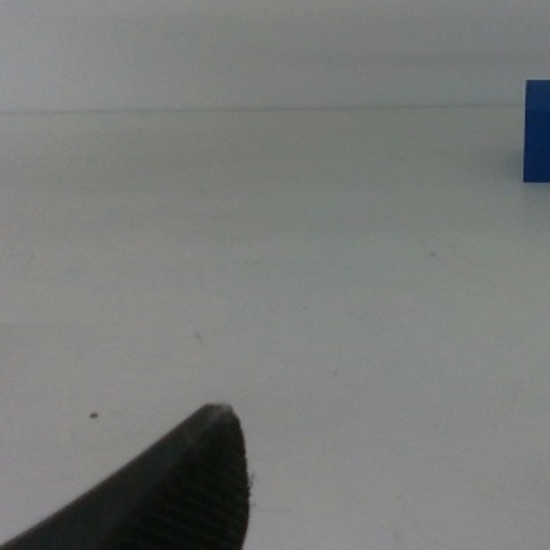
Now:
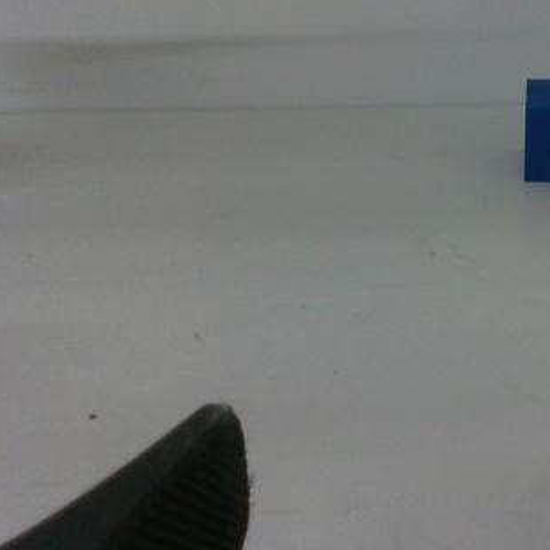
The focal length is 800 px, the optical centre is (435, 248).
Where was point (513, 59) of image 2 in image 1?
[513, 59]
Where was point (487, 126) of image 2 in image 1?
[486, 127]
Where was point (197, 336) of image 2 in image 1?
[197, 336]
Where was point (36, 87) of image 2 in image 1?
[35, 87]
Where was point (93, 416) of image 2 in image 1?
[94, 415]
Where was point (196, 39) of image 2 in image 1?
[195, 40]
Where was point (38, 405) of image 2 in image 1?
[38, 405]
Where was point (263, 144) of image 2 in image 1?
[262, 144]
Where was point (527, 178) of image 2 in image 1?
[526, 179]
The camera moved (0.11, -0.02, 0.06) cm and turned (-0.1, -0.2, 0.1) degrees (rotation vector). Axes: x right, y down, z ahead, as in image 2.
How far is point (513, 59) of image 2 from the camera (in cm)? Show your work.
Same point in image 1: (513, 59)
Lens distortion: small
Corrected for the turn = (513, 59) rotated by (0.1, 0.2, -0.1) degrees = (516, 57)
Disparity in x = 516 − 513 = 3 px, too small to triangulate
Depth by eye ≈ 62.3 cm
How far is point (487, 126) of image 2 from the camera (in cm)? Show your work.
Same point in image 1: (486, 127)
Lens distortion: small
Corrected for the turn = (486, 127) rotated by (0.1, 0.2, -0.1) degrees = (489, 125)
Disparity in x = 489 − 487 = 2 px, too small to triangulate
Depth by eye ≈ 60.7 cm
